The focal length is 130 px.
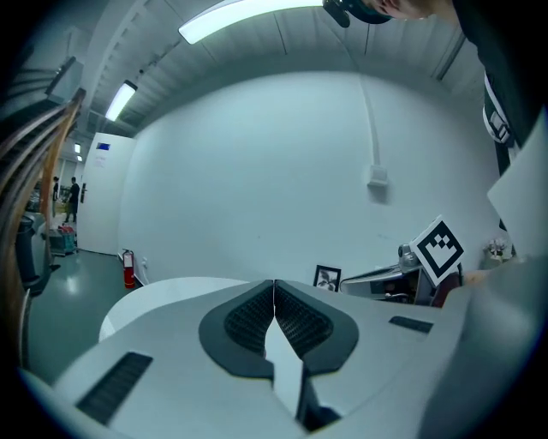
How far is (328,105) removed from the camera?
0.603 metres

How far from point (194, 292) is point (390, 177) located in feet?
3.342

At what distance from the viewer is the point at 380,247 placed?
501mm

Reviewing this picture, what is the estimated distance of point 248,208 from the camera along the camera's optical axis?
0.688 meters

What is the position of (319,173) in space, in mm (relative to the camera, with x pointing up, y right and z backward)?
(212, 228, -600)

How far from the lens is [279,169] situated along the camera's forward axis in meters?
0.657

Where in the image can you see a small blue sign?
(102,147)

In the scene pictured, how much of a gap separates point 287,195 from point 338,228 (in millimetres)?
294

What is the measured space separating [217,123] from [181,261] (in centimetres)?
108.0

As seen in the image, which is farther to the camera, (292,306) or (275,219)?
(275,219)

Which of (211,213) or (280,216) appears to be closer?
(280,216)

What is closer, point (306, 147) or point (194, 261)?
point (306, 147)

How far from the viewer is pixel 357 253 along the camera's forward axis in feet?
1.737

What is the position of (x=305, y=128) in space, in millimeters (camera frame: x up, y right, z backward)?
(497, 178, -634)

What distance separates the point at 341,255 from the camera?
549 millimetres

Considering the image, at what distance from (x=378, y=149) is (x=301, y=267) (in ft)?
2.382

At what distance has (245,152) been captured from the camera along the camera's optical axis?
0.723 meters

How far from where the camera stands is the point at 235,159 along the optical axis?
0.737 metres
